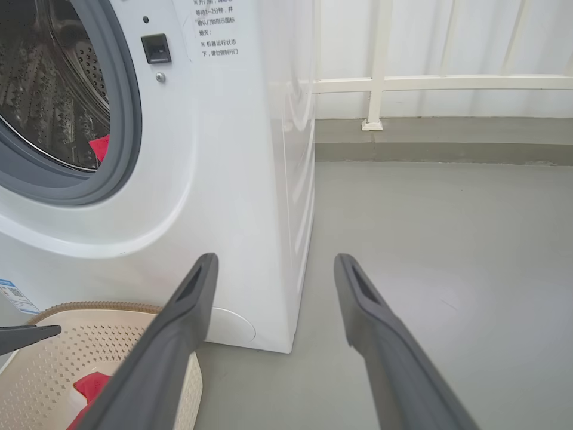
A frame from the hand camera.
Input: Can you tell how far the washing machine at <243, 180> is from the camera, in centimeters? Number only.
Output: 27.2
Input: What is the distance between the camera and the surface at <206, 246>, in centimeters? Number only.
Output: 33.6
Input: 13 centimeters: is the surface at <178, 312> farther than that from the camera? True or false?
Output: false
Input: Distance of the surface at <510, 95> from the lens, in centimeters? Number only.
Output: 102.2
